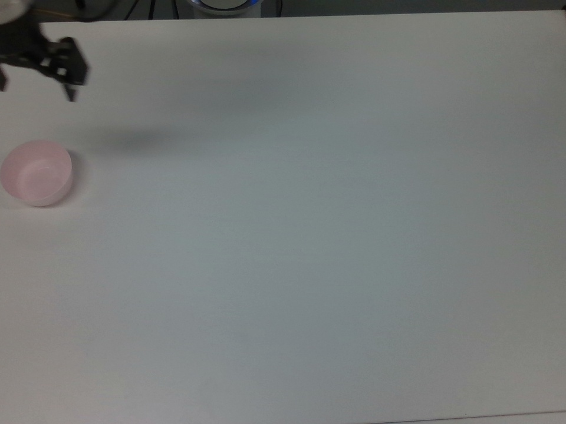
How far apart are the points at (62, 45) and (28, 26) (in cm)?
5.0
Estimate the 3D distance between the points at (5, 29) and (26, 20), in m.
0.025
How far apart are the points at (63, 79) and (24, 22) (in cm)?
10.0
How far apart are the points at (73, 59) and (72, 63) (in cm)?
0.6
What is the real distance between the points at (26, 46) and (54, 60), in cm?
6.1
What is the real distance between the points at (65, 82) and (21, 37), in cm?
9.3
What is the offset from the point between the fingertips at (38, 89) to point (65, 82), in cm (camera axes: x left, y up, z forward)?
-5.4, 0.0, -4.3
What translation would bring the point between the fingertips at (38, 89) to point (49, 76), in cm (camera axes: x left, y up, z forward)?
-4.0, 0.3, -5.9
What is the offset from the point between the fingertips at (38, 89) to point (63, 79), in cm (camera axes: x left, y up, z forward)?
-5.3, 0.2, -4.9
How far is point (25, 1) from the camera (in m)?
0.544
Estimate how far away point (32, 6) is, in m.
0.575
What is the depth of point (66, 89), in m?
0.682
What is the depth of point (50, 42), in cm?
62.1
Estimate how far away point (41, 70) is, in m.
0.638
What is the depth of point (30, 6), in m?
0.572
